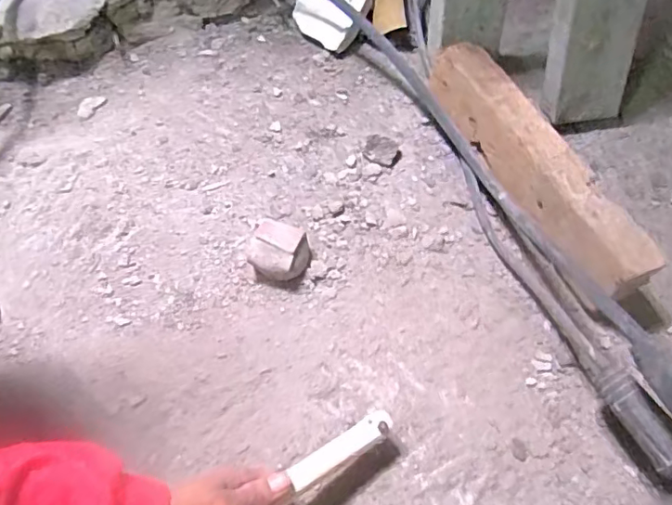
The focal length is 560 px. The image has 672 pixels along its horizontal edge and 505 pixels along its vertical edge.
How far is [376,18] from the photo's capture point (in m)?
0.749

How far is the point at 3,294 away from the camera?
1.863 feet

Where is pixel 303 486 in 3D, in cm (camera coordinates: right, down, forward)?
(-2.4, 17.7, 41.9)

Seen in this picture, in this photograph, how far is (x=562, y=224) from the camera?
0.535 m

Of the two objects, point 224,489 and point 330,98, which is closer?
point 224,489

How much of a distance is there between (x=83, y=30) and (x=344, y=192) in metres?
0.405

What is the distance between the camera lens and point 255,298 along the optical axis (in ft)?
1.828

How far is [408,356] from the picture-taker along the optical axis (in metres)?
0.529

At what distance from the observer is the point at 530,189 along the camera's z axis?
57.7 centimetres

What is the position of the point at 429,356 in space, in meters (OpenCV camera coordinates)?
(0.089, 0.099, 0.528)

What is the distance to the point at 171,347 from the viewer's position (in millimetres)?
535

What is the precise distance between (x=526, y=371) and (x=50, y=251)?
1.647 ft

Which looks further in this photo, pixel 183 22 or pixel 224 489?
pixel 183 22

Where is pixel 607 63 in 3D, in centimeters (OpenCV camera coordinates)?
(30.2, -21.0, 61.8)

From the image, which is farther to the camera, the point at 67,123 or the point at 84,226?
the point at 67,123

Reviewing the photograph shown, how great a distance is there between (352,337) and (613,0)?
1.431 ft

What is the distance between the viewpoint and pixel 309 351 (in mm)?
532

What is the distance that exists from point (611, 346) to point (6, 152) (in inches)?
27.76

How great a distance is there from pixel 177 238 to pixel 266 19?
36.2 centimetres

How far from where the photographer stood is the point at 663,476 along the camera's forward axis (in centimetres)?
42.6

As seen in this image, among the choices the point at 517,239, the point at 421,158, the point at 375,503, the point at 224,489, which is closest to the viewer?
the point at 224,489

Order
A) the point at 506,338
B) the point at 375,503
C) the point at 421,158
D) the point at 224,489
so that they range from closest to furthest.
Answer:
the point at 224,489
the point at 375,503
the point at 506,338
the point at 421,158

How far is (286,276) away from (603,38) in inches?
16.78
